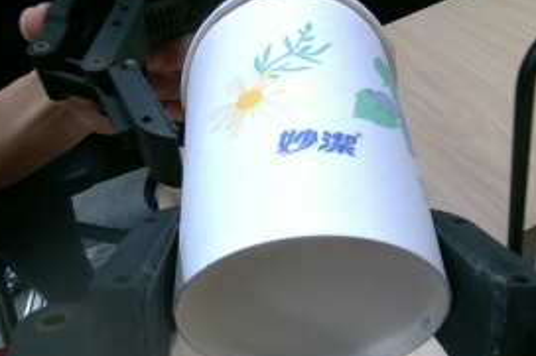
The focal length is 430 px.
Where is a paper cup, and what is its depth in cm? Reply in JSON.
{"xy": [312, 296], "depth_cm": 7.1}
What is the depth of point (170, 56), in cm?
18.8
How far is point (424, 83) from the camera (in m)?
0.37
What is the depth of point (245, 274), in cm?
6.5
